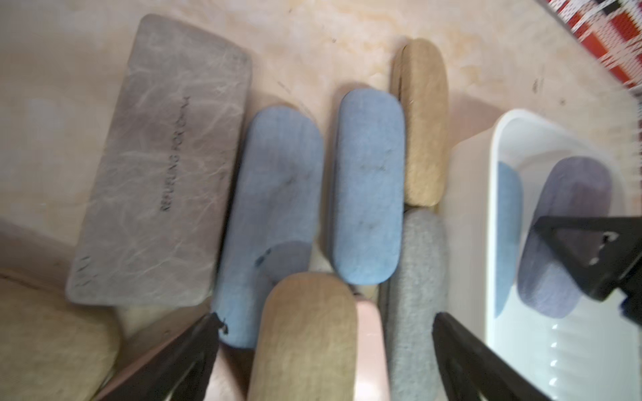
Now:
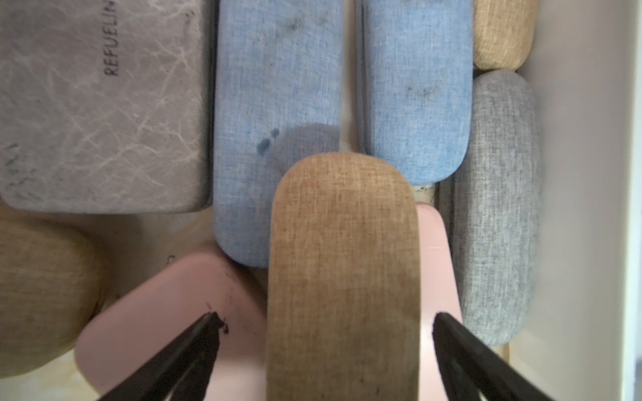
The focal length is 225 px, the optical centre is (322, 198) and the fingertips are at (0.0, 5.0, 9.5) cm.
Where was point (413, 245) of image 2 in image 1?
[353, 344]
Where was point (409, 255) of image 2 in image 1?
[350, 351]
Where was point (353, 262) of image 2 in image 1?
[314, 358]
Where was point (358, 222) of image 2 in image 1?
[319, 329]
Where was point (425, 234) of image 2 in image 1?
[365, 325]
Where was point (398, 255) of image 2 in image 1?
[343, 352]
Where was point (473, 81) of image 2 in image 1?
[403, 218]
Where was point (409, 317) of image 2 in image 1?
[344, 398]
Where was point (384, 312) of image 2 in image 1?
[330, 393]
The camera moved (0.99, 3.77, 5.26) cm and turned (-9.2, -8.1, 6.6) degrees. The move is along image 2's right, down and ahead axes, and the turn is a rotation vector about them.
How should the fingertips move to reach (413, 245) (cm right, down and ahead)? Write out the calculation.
Same point in image 1: (353, 344)
Lens distortion: small, but non-square pixels can throw off triangulation
Depth by eye: about 8.1 cm
Right of the camera = (x - centre x) * depth / focal length = (413 - 322) * 8.1 / 225 = 3.3 cm
Down from the camera = (y - centre y) * depth / focal length = (245 - 198) * 8.1 / 225 = 1.7 cm
Offset = (right, down, depth) - fingertips = (3.3, 1.7, 8.1) - (0.0, 5.0, 9.5) = (3.3, -3.3, -1.4) cm
Would the fingertips close on that exact spot? no
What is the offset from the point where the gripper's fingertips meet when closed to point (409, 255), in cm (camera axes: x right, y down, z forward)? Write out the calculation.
Same point in image 1: (350, 351)
Lens distortion: small, but non-square pixels can throw off triangulation
Depth by eye: about 7.9 cm
Right of the camera = (x - centre x) * depth / focal length = (409 - 322) * 7.9 / 225 = 3.1 cm
Down from the camera = (y - centre y) * depth / focal length = (255 - 198) * 7.9 / 225 = 2.0 cm
Offset = (right, down, depth) - fingertips = (3.1, 2.0, 7.9) - (0.0, 5.0, 9.5) = (3.1, -3.0, -1.6) cm
Would the fingertips close on that exact spot? no
